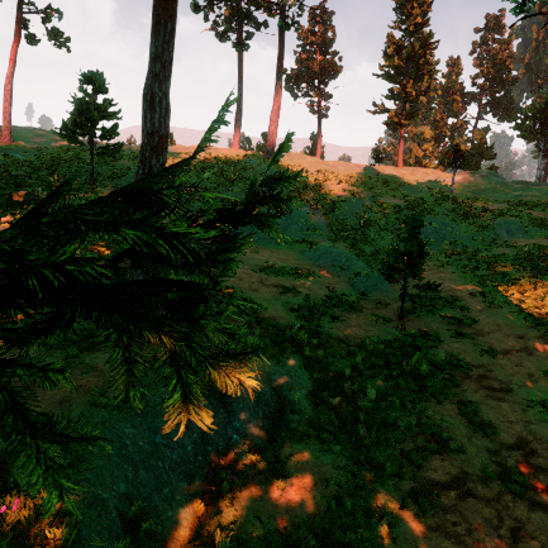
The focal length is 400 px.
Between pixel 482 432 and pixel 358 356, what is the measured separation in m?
3.37

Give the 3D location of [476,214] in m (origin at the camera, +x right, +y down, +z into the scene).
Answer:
(13.44, -3.97, 25.37)

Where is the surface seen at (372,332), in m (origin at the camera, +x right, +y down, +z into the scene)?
(3.07, 1.72, 12.47)

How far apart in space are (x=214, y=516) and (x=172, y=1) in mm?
8741

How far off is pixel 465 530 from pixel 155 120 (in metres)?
8.78

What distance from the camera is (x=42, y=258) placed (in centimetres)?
210

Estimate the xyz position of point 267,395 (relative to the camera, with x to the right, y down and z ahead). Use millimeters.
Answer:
(-78, 2380, 8517)

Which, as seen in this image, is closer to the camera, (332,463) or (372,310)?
(332,463)

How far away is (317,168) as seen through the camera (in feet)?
124

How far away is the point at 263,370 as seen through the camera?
9.04m

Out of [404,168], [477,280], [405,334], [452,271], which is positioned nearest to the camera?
[405,334]

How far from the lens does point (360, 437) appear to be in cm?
792

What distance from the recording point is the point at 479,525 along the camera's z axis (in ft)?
20.7

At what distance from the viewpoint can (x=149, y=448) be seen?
6571 mm

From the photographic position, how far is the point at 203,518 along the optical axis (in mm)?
6325

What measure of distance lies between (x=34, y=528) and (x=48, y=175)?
2472 cm

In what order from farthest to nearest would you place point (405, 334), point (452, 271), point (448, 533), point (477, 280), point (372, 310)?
1. point (452, 271)
2. point (477, 280)
3. point (372, 310)
4. point (405, 334)
5. point (448, 533)

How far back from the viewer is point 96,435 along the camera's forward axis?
181cm

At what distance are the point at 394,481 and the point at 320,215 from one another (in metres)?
17.5

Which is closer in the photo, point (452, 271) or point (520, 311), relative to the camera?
point (520, 311)

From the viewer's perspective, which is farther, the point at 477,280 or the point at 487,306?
the point at 477,280

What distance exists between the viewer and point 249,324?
1135 cm

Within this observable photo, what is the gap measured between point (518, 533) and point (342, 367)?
4829 millimetres
